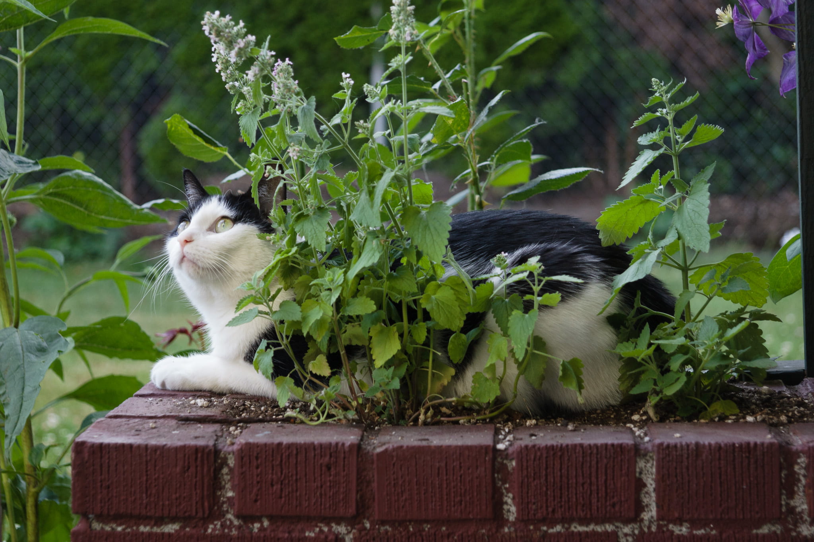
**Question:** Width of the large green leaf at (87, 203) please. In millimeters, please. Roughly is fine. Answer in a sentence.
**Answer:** A gripper closing on the large green leaf at (87, 203) needs an opening of about 46 millimetres.

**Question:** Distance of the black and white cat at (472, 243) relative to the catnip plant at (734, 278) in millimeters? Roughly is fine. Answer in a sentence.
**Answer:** The catnip plant at (734, 278) and the black and white cat at (472, 243) sit about 214 millimetres from each other.

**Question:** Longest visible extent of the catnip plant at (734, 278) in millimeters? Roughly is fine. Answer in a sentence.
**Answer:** At full length, the catnip plant at (734, 278) measures close to 235 millimetres.

